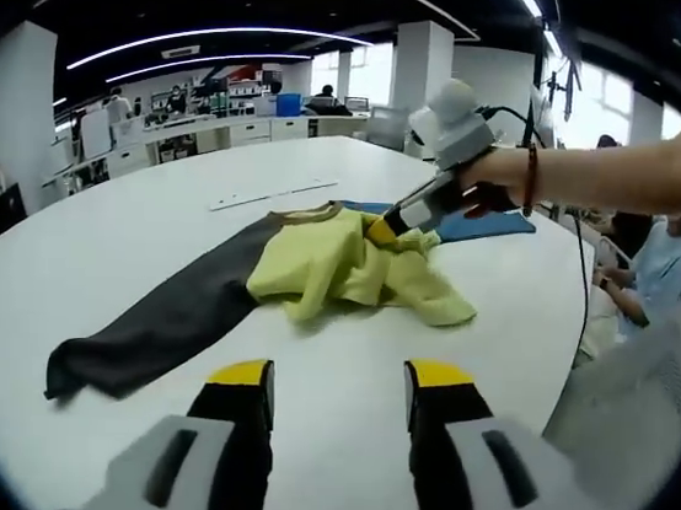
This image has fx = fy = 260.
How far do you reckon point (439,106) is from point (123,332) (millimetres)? 384 millimetres.
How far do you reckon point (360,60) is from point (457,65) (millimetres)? 2399 millimetres.
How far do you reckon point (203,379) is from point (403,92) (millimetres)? 4931 millimetres.
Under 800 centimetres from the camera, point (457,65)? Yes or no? Yes.
